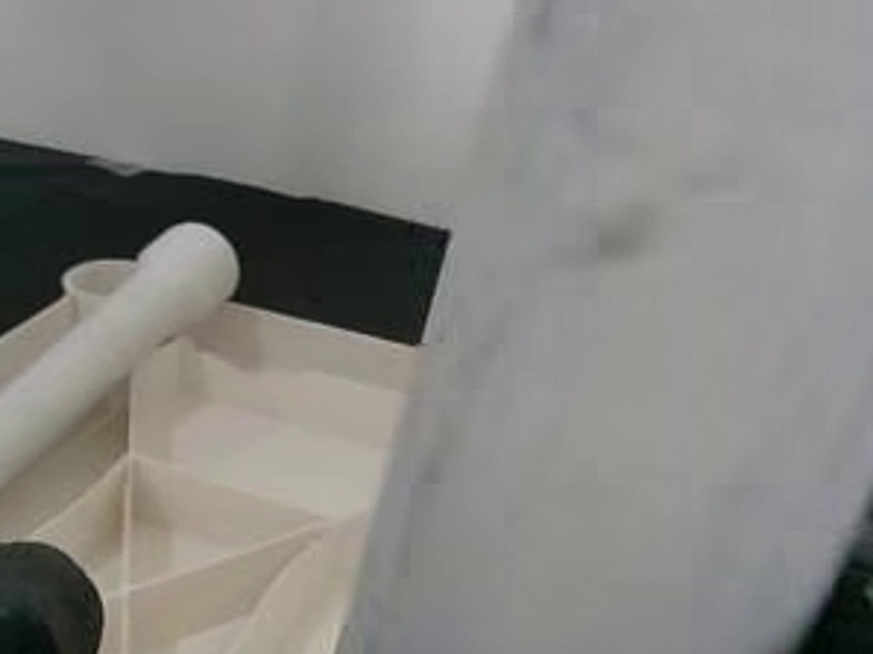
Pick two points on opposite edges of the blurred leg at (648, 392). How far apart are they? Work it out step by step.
True size ≈ 3.0 cm
Opposite edges: (438, 291), (871, 500)
Apparent size = √((871 − 438)² + (500 − 291)²) = 481 px
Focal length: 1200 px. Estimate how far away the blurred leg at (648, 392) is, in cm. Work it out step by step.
Depth = focal length × true size ÷ apparent size = 1200 × 3.0 ÷ 481 = 7.5 cm
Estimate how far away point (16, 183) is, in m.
0.816
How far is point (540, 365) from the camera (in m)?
0.070
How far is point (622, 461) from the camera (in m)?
0.069
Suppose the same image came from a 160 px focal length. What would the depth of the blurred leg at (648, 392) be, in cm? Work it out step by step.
Depth = focal length × true size ÷ apparent size = 160 × 3.0 ÷ 481 = 1.0 cm
